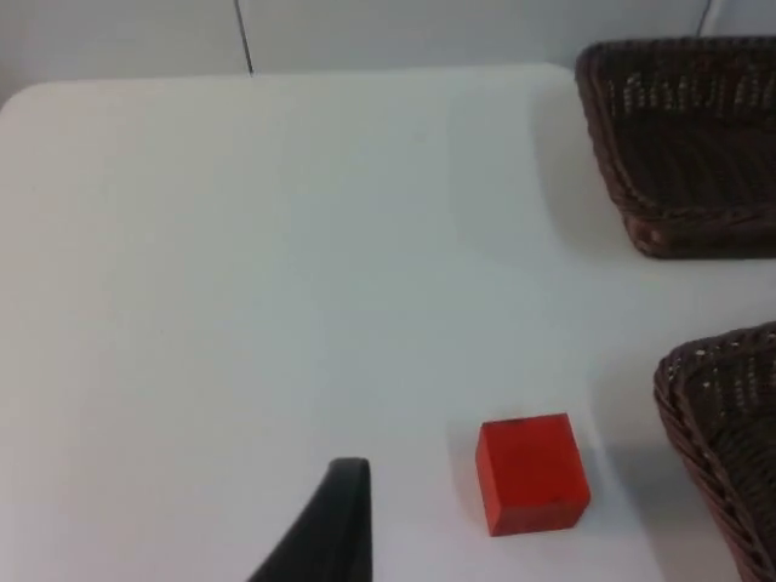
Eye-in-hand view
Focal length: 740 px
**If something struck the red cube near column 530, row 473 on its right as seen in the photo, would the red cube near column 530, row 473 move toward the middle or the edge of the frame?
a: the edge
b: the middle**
b

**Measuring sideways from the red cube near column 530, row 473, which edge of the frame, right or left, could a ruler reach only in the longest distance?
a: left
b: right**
a

